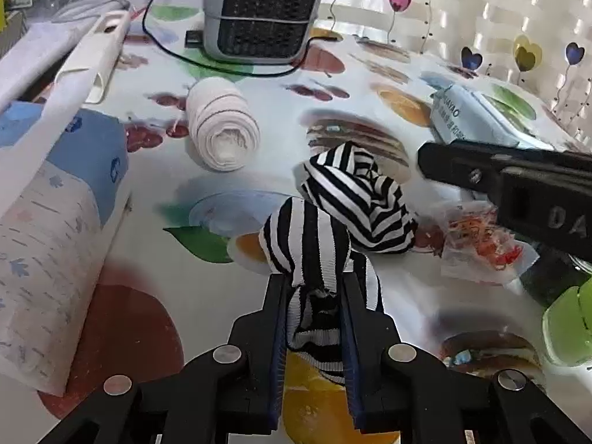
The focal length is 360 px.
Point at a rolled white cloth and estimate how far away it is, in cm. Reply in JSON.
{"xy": [223, 134], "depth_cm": 22.4}
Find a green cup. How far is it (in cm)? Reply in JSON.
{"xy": [590, 320], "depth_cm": 16.5}
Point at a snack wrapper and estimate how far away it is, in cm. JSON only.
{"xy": [479, 239], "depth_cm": 23.4}
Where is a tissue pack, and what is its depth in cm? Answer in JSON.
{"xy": [14, 239], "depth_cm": 10.3}
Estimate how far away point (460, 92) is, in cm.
33.4
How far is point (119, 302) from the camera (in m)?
0.17
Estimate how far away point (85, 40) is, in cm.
29.0
